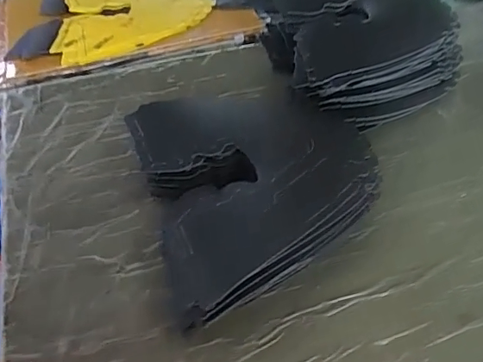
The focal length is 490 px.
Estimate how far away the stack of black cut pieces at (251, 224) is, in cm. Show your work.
Opposite edges: (160, 217), (377, 161)
Real size ≈ 22.7 cm
Size in pixels = √((377 - 160)² + (217 - 161)²) = 224 px
Distance from the camera = focal length × real size / size in pixels = 490 × 22.7 / 224 = 49.7 cm
